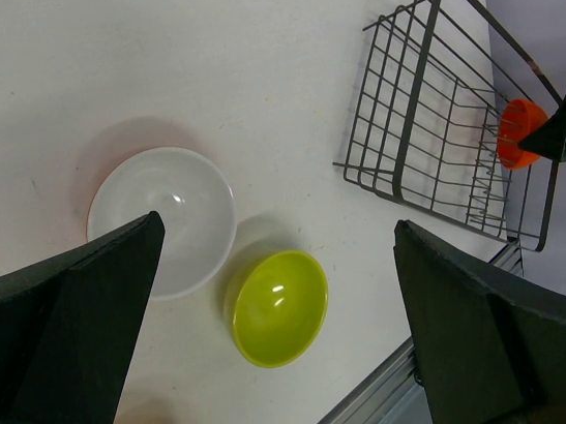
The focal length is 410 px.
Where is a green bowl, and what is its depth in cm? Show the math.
Location: (279, 307)
Edges: (279, 251), (279, 366)
Size in the image = 366 - 251 = 115 px
Physical size ≈ 11.0 cm
Depth = focal length · physical size / size in the image = 410 · 11.0 / 115 = 39.2 cm
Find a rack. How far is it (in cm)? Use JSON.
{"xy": [445, 114], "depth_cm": 62.3}
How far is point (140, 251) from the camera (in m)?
0.129
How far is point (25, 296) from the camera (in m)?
0.076
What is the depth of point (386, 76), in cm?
53.1
